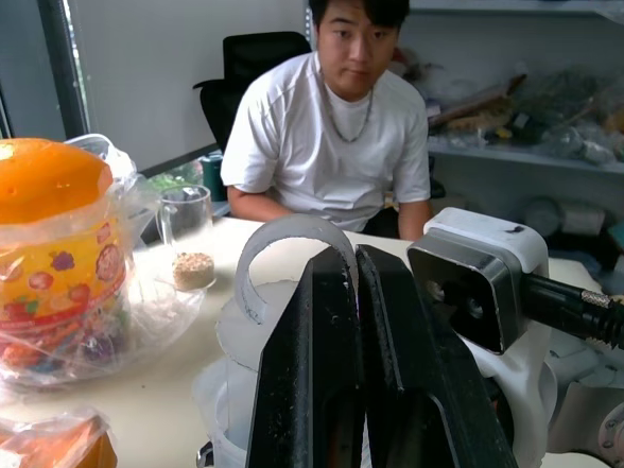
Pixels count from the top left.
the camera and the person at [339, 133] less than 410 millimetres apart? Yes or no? No
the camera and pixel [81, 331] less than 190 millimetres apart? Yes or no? No
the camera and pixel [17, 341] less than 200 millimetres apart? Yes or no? No
